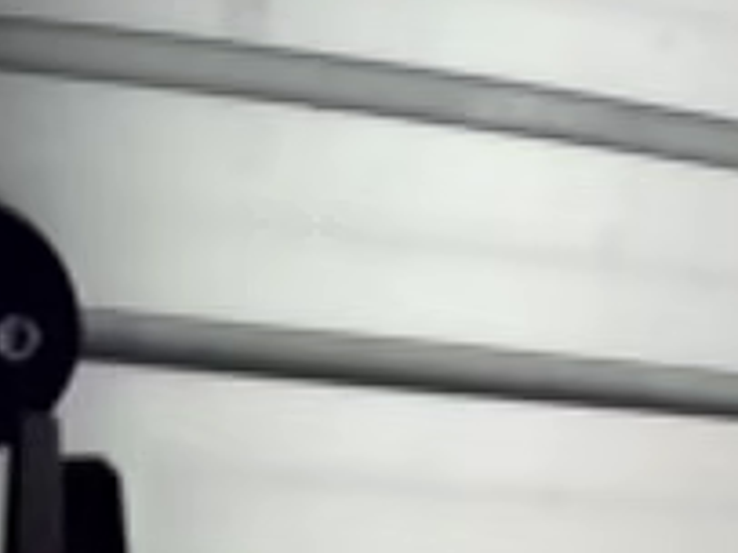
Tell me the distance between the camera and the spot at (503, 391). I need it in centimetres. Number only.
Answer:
27.4
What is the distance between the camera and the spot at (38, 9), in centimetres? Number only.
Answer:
23.5
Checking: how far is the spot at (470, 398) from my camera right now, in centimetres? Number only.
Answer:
26.9
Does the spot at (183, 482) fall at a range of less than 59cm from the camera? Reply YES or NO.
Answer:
YES
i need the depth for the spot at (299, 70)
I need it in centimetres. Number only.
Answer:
25.4
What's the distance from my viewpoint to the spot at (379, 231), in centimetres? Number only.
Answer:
25.7
